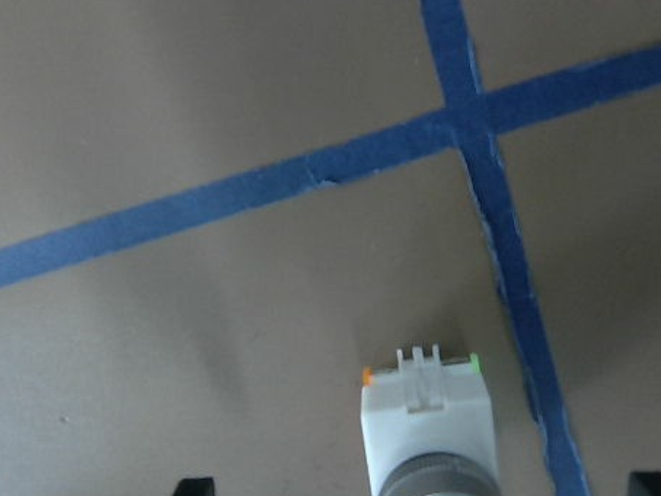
| the button at (428, 473) observed depth | 133 millimeters. |
| the spot at pixel (35, 138) distance from lens | 172 millimeters. |
| range to the spot at pixel (38, 221) | 177 millimeters. |
| camera depth of the spot at pixel (386, 223) | 173 millimeters. |
| the spot at pixel (628, 265) z-depth | 173 millimeters. |
| distance from camera to the spot at pixel (338, 93) | 165 millimeters. |
